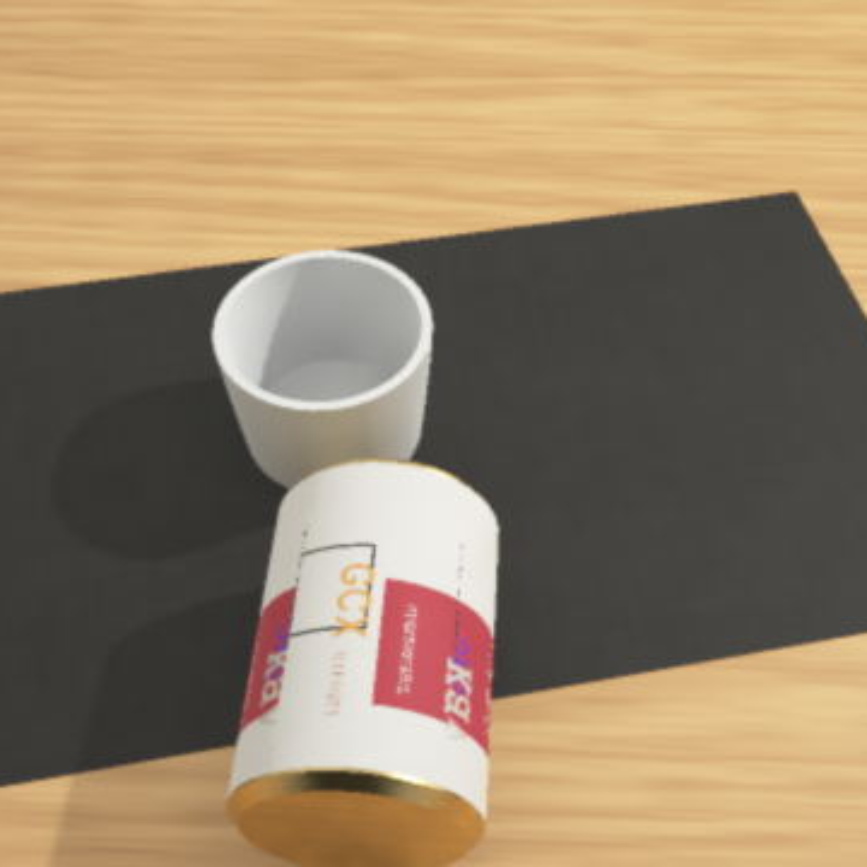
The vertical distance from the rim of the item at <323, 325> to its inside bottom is 5 centimetres.
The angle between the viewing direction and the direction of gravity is 38 degrees.
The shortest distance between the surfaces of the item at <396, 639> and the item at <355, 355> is 3 centimetres.
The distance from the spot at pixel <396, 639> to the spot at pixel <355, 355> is 18 centimetres.
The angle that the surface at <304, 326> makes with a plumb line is 5 degrees.
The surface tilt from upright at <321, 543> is 63 degrees.
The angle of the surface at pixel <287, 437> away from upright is 5 degrees.
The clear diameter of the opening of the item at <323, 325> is 7 centimetres.
